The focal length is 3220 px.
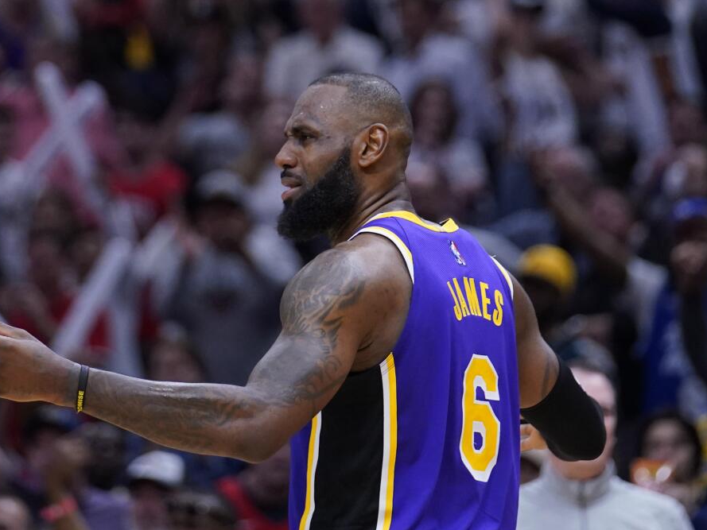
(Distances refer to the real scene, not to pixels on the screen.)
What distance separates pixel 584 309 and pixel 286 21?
8.72m

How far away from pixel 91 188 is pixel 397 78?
8.63 feet

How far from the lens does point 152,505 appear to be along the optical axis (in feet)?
56.9

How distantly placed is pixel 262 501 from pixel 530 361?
314 inches

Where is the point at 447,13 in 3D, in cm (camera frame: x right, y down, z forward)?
(78, -208, 2663)

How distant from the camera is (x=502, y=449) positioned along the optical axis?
8.87 meters

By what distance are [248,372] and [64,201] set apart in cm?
305

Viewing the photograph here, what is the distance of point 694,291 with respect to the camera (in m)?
16.7

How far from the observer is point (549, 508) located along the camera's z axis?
41.4ft

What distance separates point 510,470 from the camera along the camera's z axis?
8.95 meters

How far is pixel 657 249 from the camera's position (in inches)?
869

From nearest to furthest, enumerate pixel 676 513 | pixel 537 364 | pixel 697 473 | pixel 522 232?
pixel 537 364
pixel 676 513
pixel 697 473
pixel 522 232

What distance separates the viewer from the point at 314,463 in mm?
8497

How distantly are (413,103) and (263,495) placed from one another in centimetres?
681

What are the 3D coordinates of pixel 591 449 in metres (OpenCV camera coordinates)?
(0.75, 0.58, 10.17)

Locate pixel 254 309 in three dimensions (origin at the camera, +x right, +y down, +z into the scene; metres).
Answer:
(-0.66, 0.30, 21.38)

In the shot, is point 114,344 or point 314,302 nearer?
point 314,302

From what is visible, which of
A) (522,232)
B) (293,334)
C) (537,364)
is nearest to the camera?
(293,334)

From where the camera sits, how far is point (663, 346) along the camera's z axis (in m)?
20.1

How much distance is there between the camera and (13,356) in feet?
24.7

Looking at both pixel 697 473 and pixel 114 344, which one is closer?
pixel 697 473

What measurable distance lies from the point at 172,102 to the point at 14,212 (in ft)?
12.2

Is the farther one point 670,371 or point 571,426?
point 670,371
